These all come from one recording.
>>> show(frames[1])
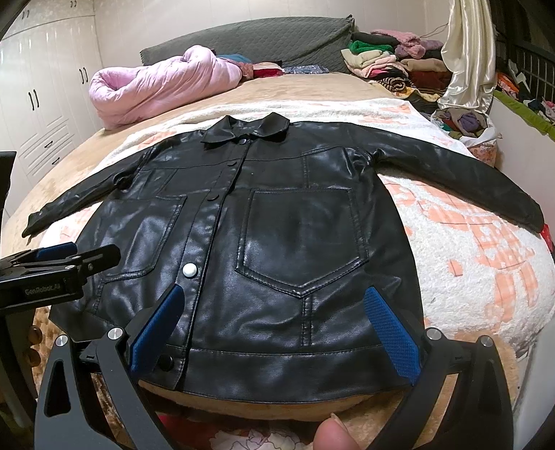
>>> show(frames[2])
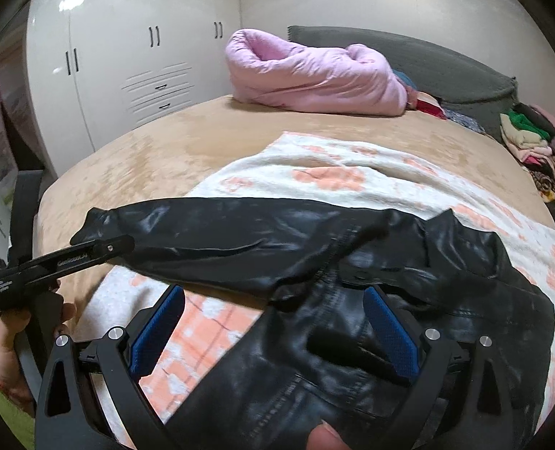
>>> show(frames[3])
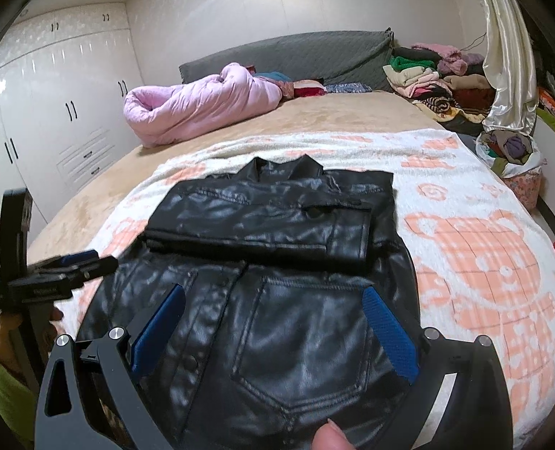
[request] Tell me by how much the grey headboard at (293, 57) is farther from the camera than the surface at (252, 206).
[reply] about 122.8 centimetres
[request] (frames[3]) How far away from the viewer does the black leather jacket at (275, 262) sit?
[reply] about 27.7 centimetres
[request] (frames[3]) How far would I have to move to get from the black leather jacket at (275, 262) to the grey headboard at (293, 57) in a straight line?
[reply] about 203.9 centimetres
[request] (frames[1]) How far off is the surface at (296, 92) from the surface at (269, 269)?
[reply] about 90.8 centimetres
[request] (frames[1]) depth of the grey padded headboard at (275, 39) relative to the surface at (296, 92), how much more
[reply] about 63.8 centimetres
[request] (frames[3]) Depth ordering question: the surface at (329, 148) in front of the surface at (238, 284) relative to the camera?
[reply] no
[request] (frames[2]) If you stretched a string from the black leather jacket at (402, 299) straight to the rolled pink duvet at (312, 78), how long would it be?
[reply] about 83.3 centimetres
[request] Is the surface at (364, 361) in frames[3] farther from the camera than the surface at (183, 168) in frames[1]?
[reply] no
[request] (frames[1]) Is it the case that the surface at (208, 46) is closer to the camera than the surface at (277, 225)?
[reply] no
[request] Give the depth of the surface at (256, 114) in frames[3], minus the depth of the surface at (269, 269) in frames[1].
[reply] 92.8 centimetres
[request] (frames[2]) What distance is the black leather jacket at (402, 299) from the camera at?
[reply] about 18.6 centimetres
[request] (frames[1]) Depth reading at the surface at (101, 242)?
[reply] about 24.0 centimetres
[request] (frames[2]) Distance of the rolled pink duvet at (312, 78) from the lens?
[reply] about 71.7 centimetres
